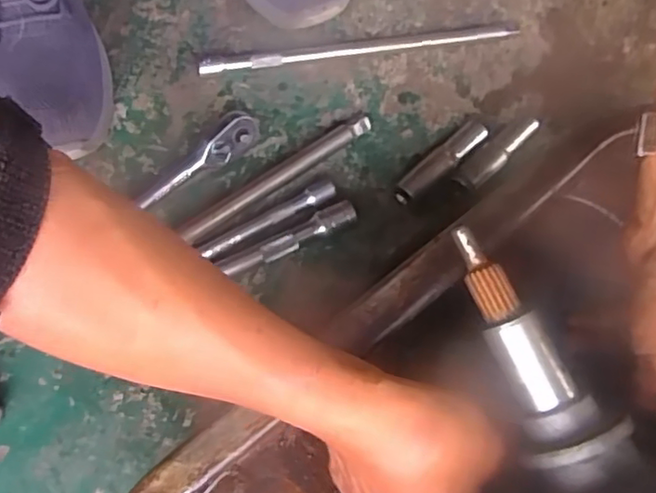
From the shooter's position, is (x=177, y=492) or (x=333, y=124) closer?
(x=177, y=492)

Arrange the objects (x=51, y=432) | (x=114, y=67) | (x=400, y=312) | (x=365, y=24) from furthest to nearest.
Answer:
(x=365, y=24)
(x=114, y=67)
(x=51, y=432)
(x=400, y=312)

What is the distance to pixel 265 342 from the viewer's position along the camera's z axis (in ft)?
0.770

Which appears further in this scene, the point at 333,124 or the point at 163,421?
the point at 333,124

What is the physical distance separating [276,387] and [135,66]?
1.037 ft

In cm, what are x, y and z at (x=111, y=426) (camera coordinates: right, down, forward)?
(-14.3, 11.9, 37.9)

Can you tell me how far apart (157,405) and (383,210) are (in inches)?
8.18

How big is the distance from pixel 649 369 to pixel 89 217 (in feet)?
0.837

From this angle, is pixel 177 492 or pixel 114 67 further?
pixel 114 67

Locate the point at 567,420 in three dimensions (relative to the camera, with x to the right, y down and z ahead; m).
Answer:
(0.106, 0.079, 0.292)

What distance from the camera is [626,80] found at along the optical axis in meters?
0.498

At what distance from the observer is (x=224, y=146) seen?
41.7 centimetres

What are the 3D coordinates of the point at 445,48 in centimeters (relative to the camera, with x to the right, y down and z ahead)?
(9.0, -15.6, 48.8)

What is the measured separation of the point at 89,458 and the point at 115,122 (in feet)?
0.783

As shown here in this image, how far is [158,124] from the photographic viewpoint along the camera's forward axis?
1.421 feet

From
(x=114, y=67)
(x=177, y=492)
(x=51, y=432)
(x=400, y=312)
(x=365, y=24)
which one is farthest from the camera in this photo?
(x=365, y=24)

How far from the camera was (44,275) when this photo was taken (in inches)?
7.05

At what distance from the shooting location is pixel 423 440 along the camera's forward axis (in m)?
0.267

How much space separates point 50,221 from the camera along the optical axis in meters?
0.183

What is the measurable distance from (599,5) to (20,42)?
1.474 ft

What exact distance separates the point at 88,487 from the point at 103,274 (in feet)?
0.790

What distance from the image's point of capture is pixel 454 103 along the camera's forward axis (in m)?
0.475

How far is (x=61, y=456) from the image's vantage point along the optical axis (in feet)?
1.196
